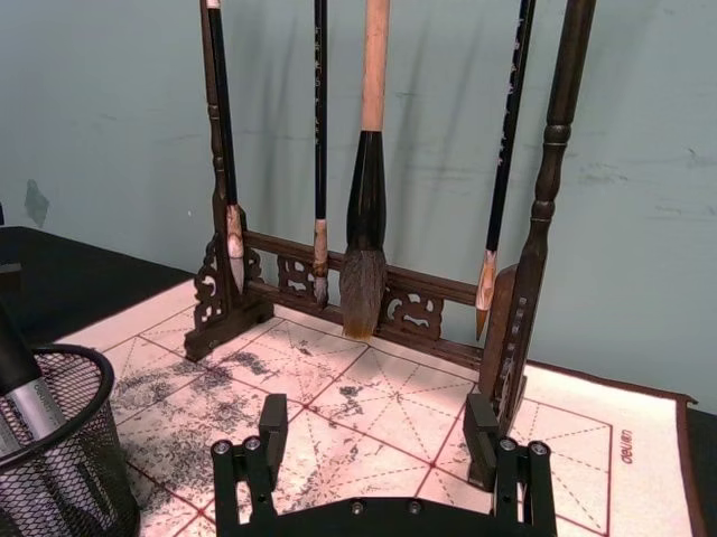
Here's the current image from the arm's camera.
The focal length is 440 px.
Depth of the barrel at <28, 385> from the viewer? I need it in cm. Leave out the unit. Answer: 20.6
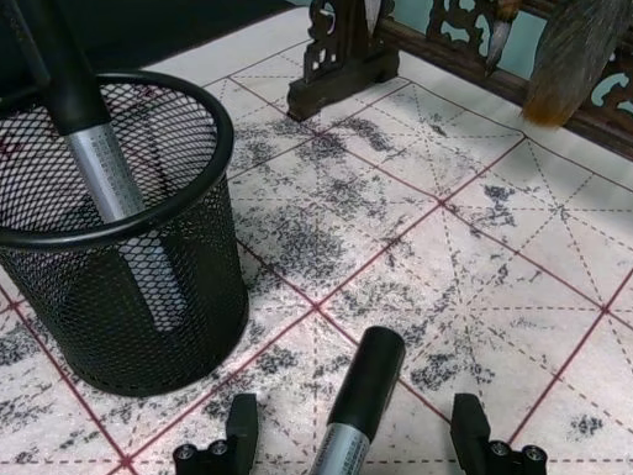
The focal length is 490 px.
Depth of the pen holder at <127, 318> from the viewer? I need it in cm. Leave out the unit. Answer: 16.1
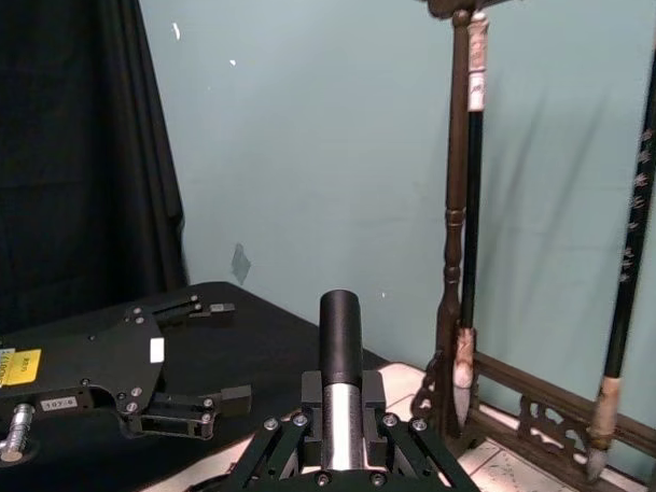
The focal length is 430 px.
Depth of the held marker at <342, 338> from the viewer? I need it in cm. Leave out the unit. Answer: 16.2
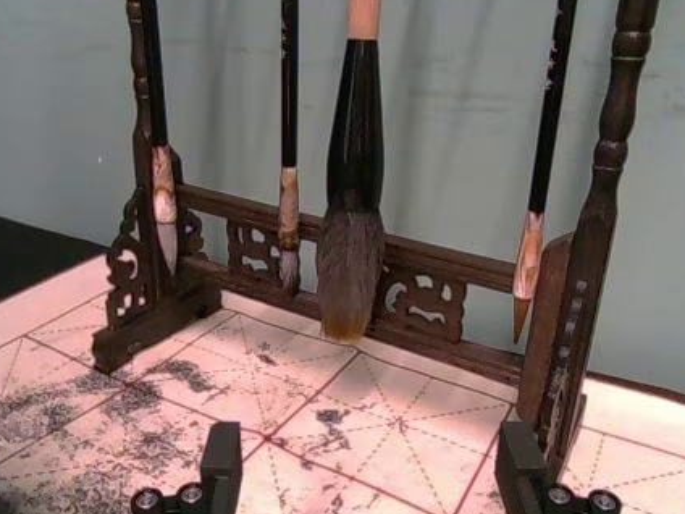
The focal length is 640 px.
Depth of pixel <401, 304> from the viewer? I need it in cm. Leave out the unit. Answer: 31.1
